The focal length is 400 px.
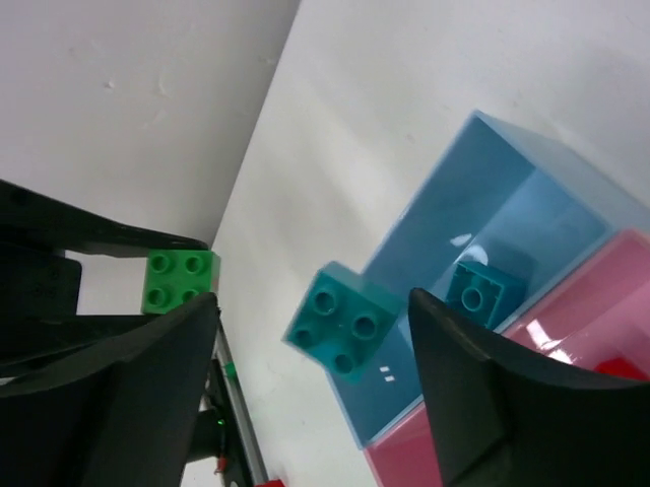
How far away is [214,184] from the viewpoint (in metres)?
0.67

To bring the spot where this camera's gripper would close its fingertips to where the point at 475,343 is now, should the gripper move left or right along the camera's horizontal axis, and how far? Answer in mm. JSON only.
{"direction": "right", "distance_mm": 39}

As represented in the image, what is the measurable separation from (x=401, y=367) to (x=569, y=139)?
0.17 metres

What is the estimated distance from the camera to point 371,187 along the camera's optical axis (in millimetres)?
329

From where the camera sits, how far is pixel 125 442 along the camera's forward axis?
0.08m

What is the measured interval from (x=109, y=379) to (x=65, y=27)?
510 millimetres

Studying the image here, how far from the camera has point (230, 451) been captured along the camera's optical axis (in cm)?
53.7

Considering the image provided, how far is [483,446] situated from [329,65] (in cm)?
37.4

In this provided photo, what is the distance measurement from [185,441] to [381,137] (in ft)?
0.87

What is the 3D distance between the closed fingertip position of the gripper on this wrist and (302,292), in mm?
269

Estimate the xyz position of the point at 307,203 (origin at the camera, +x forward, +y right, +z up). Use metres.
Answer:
(0.411, -0.020, 0.044)

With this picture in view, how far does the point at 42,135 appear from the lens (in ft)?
1.64

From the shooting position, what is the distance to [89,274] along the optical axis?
2.250ft

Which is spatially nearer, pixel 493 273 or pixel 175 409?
pixel 175 409

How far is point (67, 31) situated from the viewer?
17.26 inches

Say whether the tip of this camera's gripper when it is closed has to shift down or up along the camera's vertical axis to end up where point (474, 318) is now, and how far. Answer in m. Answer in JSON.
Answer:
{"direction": "down", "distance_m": 0.020}

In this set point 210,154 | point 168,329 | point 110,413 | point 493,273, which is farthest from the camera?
point 210,154

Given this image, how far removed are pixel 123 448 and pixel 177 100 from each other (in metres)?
0.55

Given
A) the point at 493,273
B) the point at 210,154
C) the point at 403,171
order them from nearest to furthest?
the point at 493,273, the point at 403,171, the point at 210,154

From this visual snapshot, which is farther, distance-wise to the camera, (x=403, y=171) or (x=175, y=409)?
(x=403, y=171)

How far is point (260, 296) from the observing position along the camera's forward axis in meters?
0.50

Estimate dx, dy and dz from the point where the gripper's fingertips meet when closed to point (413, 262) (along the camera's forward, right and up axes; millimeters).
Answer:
(86, 56, 10)

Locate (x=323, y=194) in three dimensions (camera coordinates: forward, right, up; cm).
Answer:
(38.6, -0.3, 5.0)

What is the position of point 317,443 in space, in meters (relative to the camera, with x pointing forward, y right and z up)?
(0.385, -0.009, -0.191)

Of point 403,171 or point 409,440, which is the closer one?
point 409,440

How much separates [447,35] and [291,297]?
283mm

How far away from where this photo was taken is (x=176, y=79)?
524mm
